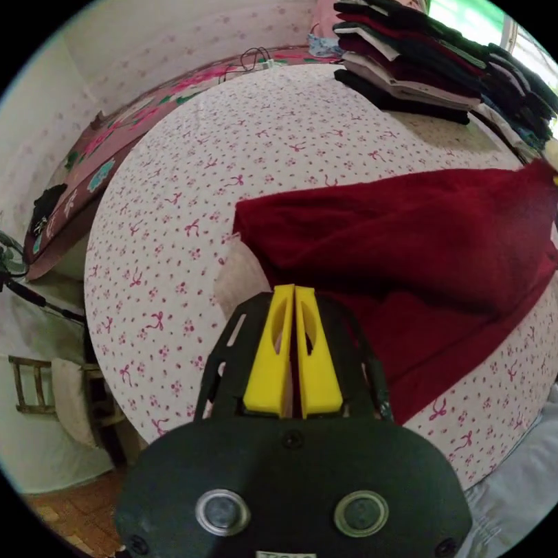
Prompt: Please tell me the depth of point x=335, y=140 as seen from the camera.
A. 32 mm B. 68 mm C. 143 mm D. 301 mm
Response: D

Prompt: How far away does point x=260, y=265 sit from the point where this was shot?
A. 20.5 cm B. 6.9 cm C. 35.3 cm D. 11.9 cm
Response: A

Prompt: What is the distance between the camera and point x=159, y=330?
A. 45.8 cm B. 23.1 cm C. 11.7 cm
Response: B

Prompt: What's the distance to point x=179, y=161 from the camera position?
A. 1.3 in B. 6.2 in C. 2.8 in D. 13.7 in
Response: D

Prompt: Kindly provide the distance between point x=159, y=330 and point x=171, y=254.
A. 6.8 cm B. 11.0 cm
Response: B

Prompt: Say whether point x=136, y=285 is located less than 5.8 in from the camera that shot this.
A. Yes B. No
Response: B

